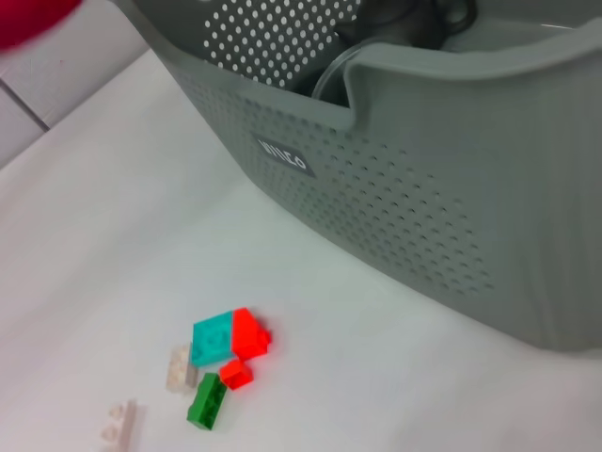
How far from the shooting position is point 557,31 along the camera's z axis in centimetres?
43.2

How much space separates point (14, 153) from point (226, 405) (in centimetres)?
55.9

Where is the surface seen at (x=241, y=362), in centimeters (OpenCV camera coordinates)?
(-4.1, 8.3, 35.5)

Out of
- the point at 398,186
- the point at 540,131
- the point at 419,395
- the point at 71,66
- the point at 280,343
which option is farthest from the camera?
the point at 71,66

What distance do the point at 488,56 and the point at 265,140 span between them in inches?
7.27

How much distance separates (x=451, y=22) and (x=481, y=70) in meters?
0.372

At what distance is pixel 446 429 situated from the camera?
0.943ft

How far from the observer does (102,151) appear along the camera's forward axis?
0.644 m

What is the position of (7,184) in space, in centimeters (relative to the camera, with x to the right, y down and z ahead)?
(-36.4, -5.4, 69.8)

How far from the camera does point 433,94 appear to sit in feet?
0.577

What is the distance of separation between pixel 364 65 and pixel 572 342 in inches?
6.66

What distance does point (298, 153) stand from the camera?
11.75 inches

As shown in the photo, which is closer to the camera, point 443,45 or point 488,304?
point 488,304

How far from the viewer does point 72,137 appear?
2.295 feet

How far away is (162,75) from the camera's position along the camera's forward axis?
0.702m

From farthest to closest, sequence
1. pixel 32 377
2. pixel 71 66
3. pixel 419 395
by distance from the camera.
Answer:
pixel 71 66 → pixel 32 377 → pixel 419 395

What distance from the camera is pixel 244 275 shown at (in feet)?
1.374

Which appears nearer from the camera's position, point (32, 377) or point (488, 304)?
point (488, 304)

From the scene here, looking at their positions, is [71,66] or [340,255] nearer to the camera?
[340,255]

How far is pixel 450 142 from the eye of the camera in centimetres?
19.2

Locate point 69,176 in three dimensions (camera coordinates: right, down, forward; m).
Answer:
(-0.265, -0.058, 0.640)

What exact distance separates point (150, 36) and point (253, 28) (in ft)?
0.449
